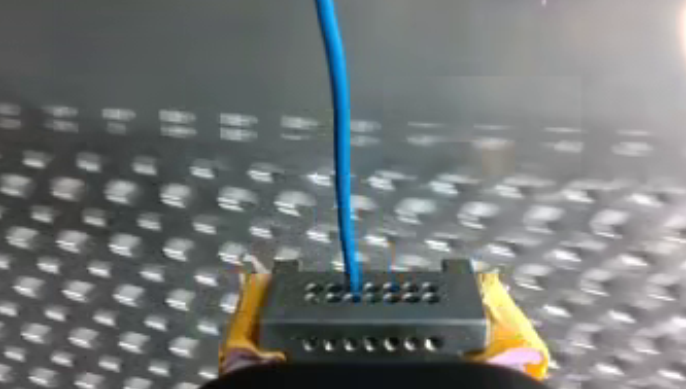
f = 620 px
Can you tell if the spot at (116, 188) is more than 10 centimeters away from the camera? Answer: Yes
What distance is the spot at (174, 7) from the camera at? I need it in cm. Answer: Approx. 19.1 centimeters
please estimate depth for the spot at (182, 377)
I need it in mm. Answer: Approx. 235 millimeters
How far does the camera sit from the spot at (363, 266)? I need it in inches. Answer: Approx. 8.2 inches
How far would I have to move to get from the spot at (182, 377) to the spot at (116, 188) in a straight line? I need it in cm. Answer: Approx. 7.6 centimeters
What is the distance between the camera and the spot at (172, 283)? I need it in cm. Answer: Approx. 22.3 centimeters
